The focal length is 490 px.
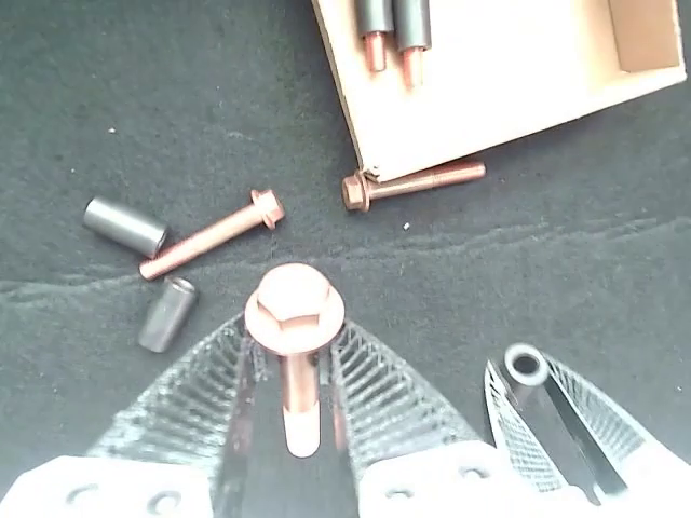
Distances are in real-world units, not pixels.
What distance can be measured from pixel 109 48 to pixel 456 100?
0.16 meters

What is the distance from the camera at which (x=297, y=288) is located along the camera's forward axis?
113 mm

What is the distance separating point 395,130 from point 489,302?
102mm

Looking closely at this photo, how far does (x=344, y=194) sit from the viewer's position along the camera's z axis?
0.759ft

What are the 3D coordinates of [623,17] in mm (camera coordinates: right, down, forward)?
(133, -108, 227)

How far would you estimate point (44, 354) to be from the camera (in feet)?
0.75

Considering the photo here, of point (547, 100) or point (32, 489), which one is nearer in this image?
point (32, 489)

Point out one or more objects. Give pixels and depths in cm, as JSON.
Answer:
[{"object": "cardboard box", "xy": [507, 76], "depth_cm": 23.5}, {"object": "black cloth", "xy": [540, 260], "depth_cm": 25.5}, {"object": "copper flange bolt", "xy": [294, 313], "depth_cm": 11.0}]

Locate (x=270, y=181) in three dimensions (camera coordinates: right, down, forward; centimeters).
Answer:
(-3.0, -3.2, 22.7)

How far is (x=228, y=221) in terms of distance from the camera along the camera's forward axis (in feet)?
0.74

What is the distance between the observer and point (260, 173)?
8.87 inches

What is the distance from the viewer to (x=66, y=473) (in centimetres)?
7.4

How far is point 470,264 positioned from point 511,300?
0.03 metres

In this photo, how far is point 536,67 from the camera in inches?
9.30

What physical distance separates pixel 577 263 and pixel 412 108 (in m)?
0.12

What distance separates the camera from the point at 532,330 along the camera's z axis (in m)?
0.26

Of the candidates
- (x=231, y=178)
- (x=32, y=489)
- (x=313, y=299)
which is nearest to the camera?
(x=32, y=489)

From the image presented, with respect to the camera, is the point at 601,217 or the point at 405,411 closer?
the point at 405,411
